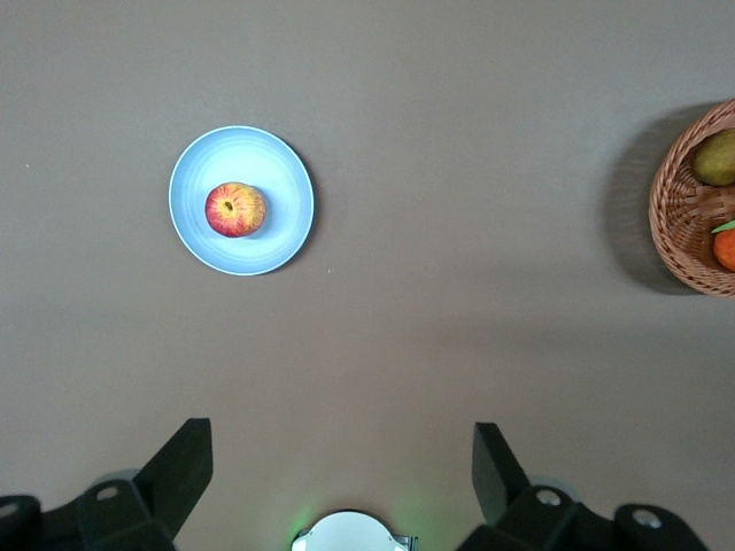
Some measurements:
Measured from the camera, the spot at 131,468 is 716 millimeters away.
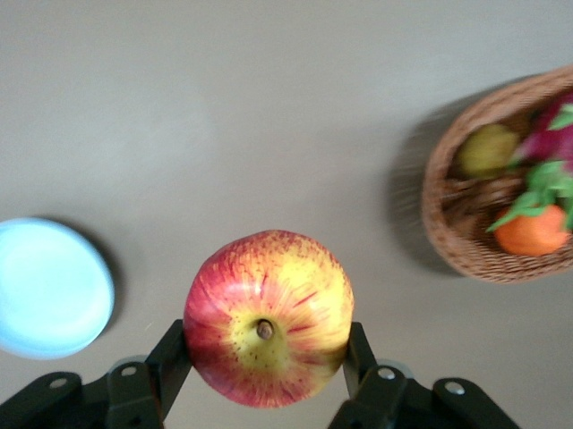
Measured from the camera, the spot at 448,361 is 537 millimeters away.
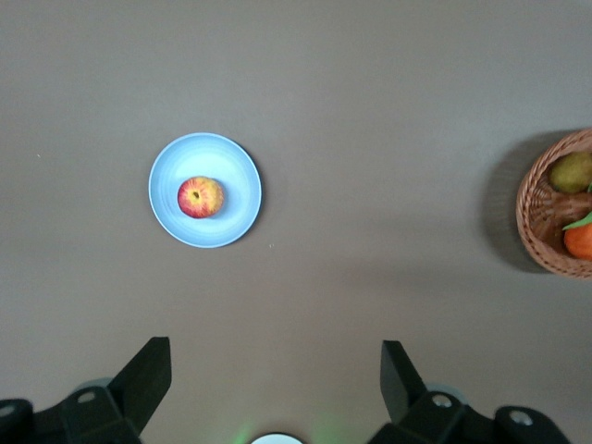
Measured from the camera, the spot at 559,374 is 676 millimeters away.
